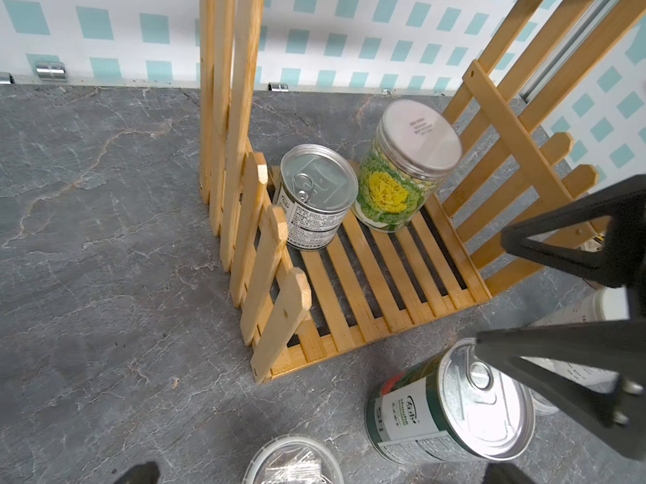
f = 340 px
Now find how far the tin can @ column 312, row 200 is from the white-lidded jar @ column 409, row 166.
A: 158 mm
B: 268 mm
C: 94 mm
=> C
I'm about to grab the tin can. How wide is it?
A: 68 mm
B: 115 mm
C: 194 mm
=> A
